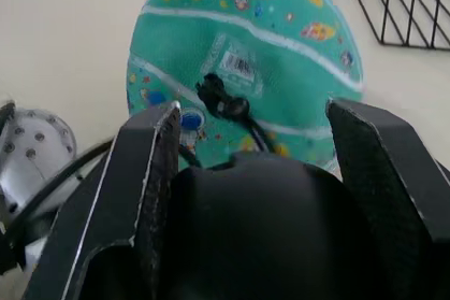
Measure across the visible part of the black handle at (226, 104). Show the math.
True size ≈ 6.1 cm
Edge pixels: (199, 82), (272, 141)
Apparent size = √((272 - 199)² + (141 - 82)²) = 94 px
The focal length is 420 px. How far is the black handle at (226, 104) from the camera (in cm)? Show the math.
Depth = focal length · true size / apparent size = 420 · 6.1 / 94 = 27.3 cm
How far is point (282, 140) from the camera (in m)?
0.254
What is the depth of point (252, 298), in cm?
6.2
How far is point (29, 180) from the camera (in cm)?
22.8
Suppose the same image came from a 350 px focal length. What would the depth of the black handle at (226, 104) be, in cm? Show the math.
Depth = focal length · true size / apparent size = 350 · 6.1 / 94 = 22.7 cm
